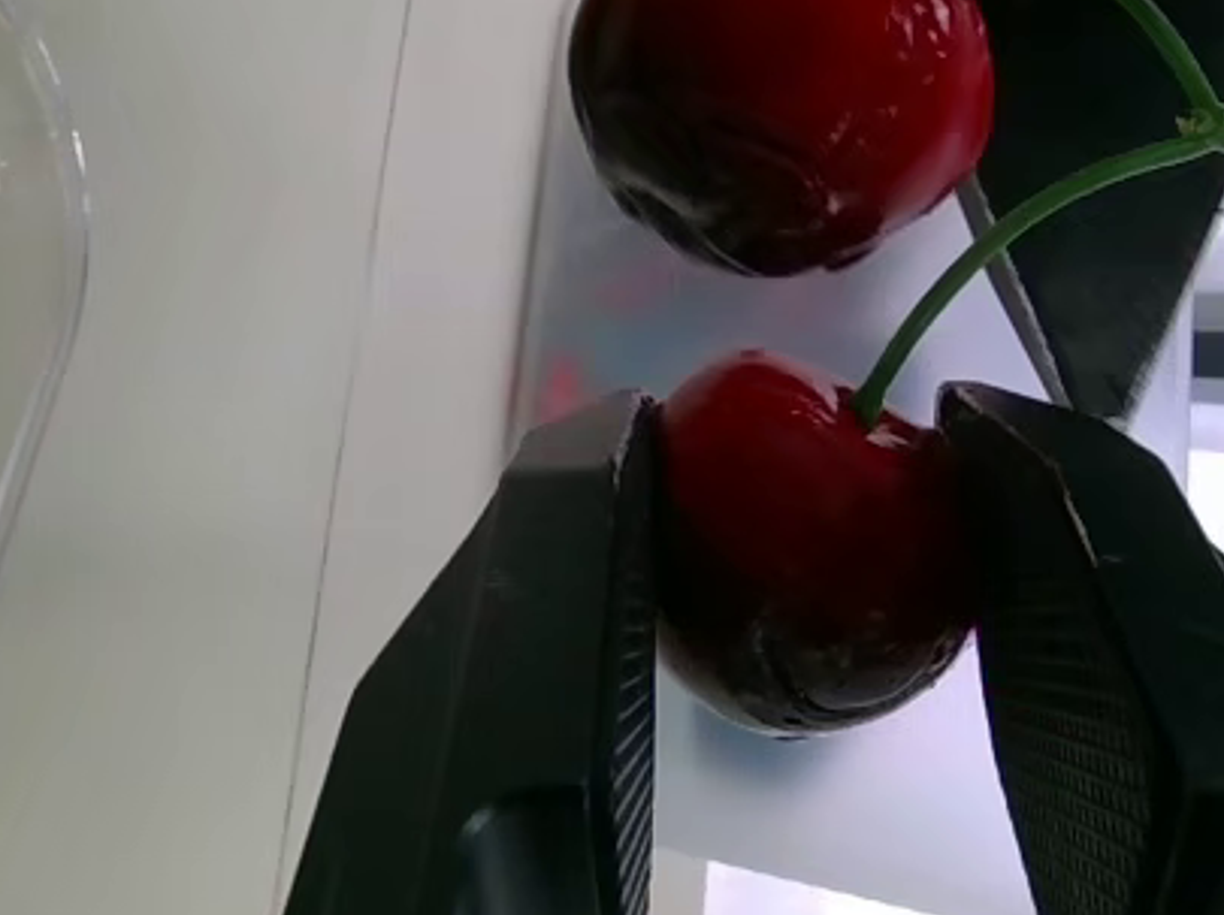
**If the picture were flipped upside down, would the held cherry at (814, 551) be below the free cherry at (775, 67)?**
No.

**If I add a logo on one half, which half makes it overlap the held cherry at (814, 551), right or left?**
Right.

